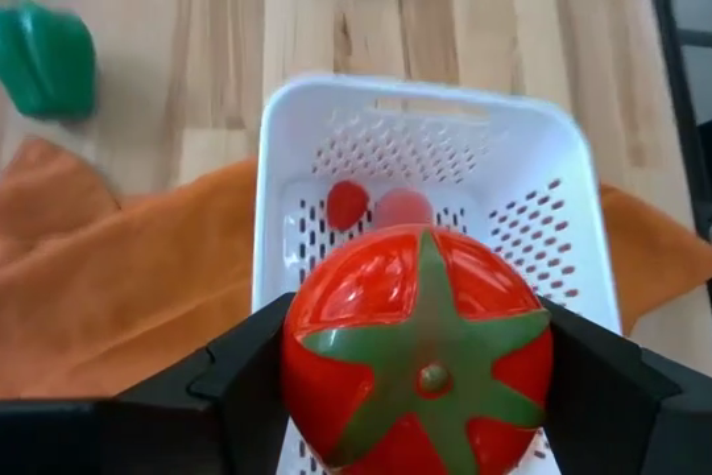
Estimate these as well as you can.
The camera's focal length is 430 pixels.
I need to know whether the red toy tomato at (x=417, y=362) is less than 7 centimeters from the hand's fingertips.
Yes

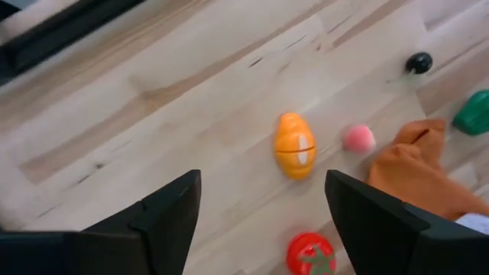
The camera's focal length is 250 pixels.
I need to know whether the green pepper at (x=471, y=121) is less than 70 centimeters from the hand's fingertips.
Yes

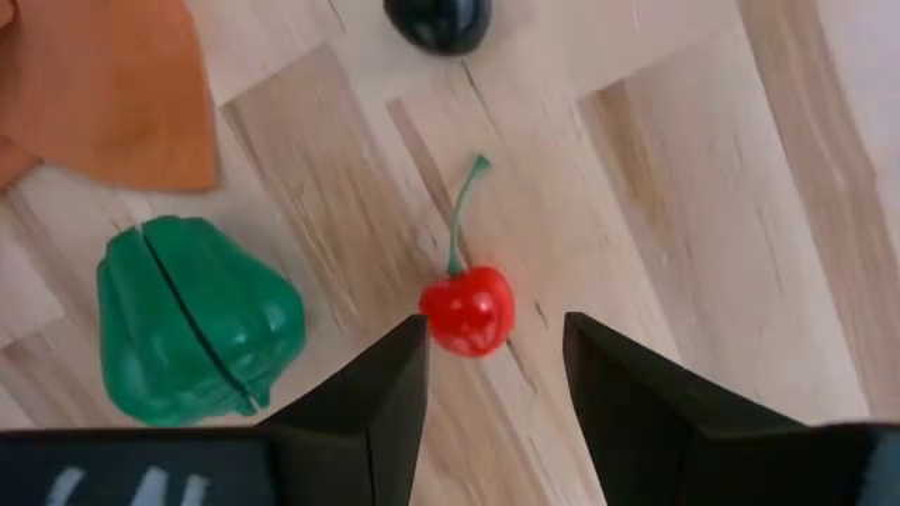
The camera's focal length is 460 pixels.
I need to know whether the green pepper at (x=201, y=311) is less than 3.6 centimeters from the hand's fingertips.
No

